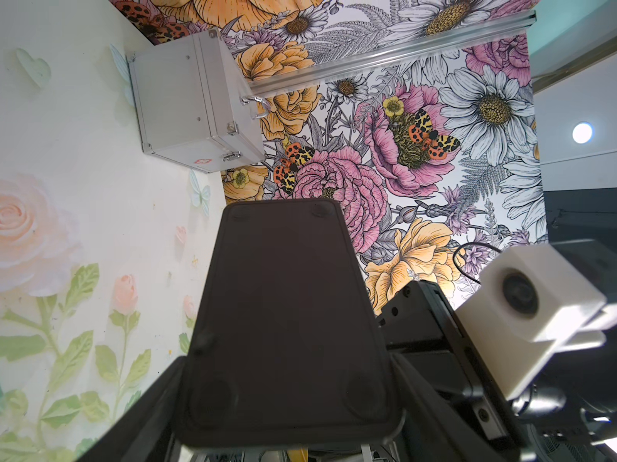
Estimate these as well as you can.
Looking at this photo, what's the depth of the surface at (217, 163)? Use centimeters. About 56 cm from the camera.
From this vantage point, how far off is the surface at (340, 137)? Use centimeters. Somewhere near 82 cm.
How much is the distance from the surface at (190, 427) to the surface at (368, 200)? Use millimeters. It's about 809 mm.
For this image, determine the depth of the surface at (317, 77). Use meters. That's 0.78 m.
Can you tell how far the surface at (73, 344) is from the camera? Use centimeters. That's 25 cm.
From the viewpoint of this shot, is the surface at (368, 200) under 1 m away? Yes.
